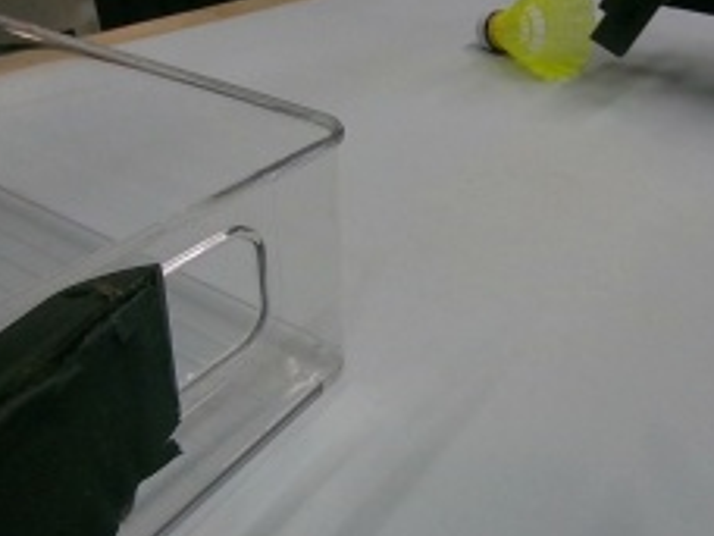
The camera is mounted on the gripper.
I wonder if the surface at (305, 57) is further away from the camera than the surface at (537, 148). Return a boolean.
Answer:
true
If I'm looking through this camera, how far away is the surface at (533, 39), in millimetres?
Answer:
419 mm
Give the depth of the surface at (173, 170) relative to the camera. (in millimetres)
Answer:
223 mm
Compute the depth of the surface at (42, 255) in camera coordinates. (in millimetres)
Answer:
266 mm
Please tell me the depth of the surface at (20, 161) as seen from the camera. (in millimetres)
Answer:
286 mm
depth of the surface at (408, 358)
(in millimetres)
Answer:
216 mm
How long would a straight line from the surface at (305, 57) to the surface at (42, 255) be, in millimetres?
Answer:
241 mm
